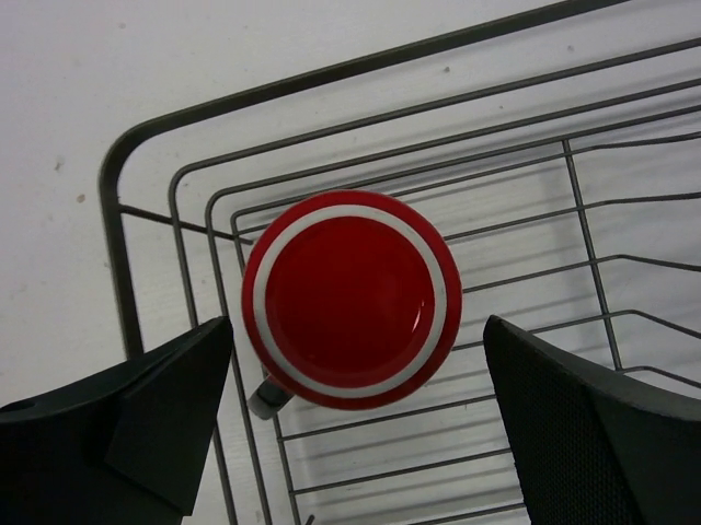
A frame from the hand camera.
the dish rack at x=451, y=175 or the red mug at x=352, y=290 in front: red mug
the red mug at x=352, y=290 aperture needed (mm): 80
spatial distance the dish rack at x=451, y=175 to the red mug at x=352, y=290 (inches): 5.4
